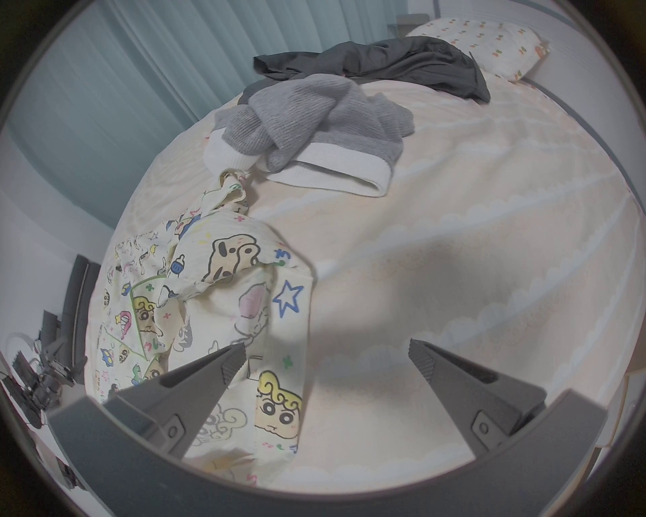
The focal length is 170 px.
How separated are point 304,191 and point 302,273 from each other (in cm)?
8.6

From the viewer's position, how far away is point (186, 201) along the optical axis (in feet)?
0.829

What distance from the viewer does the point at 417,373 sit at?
3.40 inches

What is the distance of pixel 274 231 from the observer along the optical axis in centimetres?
15.7

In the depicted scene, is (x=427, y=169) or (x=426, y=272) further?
(x=427, y=169)

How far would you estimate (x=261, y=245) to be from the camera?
121 millimetres

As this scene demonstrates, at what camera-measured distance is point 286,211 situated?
163 millimetres

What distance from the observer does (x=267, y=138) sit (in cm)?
14.9

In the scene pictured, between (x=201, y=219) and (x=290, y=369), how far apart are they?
145mm

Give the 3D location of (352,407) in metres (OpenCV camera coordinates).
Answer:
(0.019, 0.093, 0.087)

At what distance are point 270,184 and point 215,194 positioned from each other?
6.4cm

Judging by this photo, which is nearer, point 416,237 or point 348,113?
point 416,237

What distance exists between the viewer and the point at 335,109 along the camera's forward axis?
14.3 centimetres

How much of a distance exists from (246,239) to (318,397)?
0.394ft

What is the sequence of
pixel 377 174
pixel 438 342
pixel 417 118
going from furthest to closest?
1. pixel 417 118
2. pixel 377 174
3. pixel 438 342

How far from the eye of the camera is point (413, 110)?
0.194 meters

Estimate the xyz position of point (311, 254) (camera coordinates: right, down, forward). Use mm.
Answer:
(-9, -3, 138)

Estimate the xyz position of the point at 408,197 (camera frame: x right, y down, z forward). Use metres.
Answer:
(0.074, -0.052, 0.135)

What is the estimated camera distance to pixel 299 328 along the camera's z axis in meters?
0.115

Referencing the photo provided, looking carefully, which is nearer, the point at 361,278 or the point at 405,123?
the point at 361,278

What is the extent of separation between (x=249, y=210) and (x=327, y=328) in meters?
0.148

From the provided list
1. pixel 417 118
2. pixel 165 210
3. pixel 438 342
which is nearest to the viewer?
pixel 438 342

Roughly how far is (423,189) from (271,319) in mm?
167
